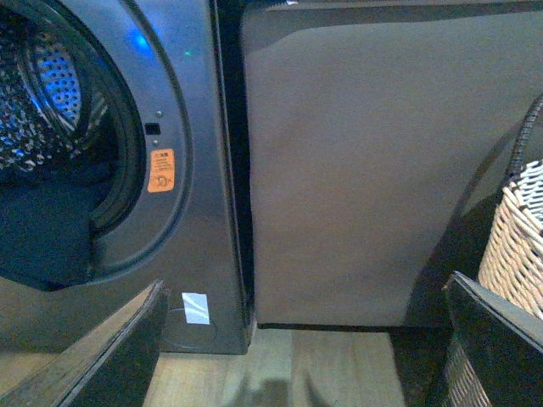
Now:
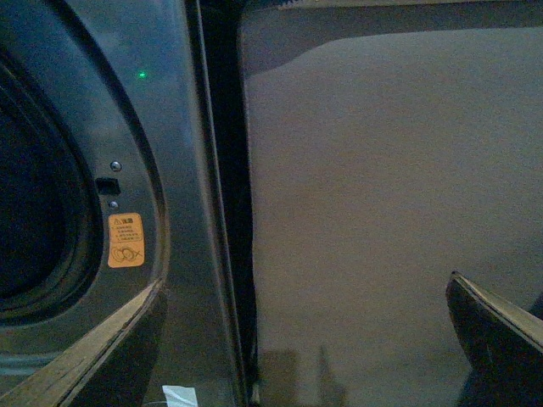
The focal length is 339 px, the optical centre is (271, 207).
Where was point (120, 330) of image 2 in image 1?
on the gripper
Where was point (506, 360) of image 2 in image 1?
on the gripper
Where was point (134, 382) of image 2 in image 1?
on the gripper
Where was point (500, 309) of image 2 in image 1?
on the gripper
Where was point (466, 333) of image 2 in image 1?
on the gripper
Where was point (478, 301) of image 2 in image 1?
on the gripper
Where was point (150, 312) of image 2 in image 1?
on the gripper
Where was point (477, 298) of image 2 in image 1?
on the gripper
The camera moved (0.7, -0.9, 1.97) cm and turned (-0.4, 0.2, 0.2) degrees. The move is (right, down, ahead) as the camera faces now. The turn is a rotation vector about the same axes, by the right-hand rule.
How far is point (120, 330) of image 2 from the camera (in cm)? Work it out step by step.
Same point in image 1: it moves with the camera, so can't triangulate
Depth by eye: about 7.6 cm
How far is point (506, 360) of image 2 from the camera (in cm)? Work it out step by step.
Same point in image 1: it moves with the camera, so can't triangulate
Depth by eye: about 7.8 cm
